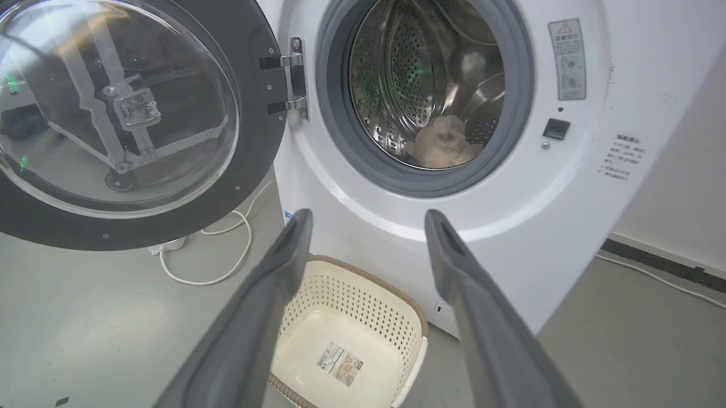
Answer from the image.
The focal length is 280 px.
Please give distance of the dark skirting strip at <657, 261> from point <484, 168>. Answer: 78.7 centimetres.
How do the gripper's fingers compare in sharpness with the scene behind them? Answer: The fingers are blurrier
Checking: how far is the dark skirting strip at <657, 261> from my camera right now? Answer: 74.4 centimetres.
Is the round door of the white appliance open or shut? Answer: Open
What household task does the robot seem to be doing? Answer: Loading or unloading laundry
